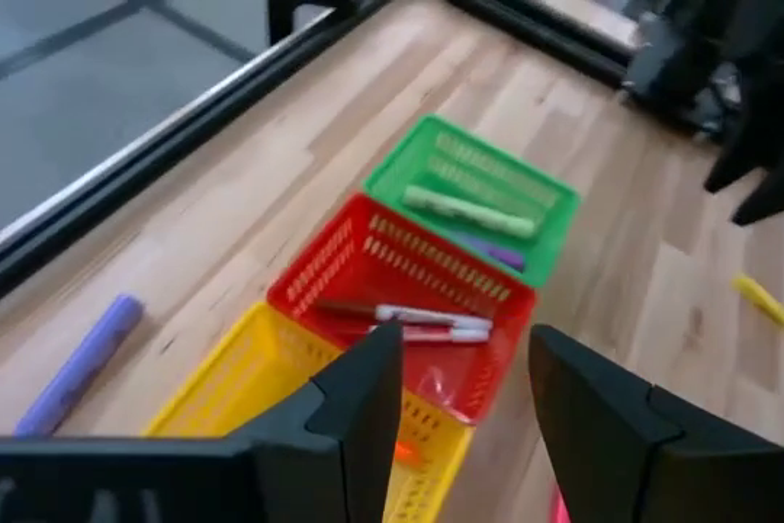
Q: which direction should the gripper slide sideways so it gets farther from the red basket @ 417,314?
A: right
Q: Toward the green basket @ 472,196, how far does the red basket @ 417,314 need to go in each camera direction: left/right, up/down, forward/back?
A: 48 mm right, then 100 mm up, then 83 mm forward
